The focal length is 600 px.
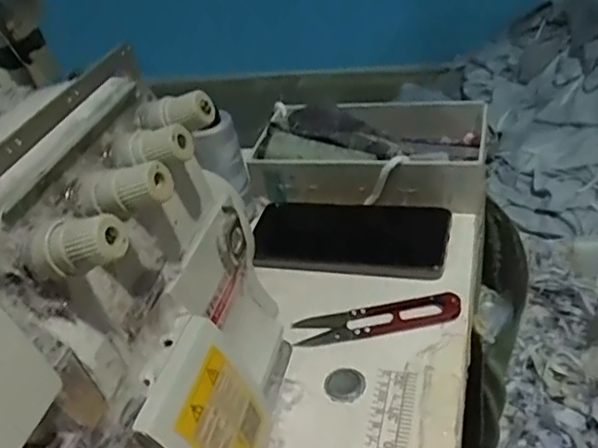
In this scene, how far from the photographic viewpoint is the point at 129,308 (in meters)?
0.272

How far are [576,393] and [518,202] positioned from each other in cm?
100.0

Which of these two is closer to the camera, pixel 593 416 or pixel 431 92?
pixel 593 416

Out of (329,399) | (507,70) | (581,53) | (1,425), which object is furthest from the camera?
(507,70)

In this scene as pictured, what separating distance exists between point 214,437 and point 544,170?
1.722 meters

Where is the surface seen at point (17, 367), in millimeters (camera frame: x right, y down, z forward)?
(-90, 46, 192)

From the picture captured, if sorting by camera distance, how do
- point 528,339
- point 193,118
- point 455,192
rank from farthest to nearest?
point 528,339 > point 455,192 > point 193,118

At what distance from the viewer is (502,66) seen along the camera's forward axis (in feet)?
7.987

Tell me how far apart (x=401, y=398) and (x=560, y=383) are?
0.611 m

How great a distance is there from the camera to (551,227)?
1739 millimetres

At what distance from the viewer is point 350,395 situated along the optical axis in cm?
38.7

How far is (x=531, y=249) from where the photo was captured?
1.137 metres

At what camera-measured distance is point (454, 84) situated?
2382 mm

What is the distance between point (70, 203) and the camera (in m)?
0.245

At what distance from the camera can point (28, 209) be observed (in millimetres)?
230

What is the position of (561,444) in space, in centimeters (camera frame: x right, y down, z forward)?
(34.4, 28.9, 78.6)

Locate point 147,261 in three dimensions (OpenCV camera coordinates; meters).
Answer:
(-0.073, 0.018, 0.289)

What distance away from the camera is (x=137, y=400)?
271 millimetres

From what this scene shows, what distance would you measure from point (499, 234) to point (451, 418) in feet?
0.931

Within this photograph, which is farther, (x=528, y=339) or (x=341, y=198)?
(x=528, y=339)

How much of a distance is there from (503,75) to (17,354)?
2497mm

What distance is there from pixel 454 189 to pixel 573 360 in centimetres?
54.6

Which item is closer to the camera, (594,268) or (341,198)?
(341,198)
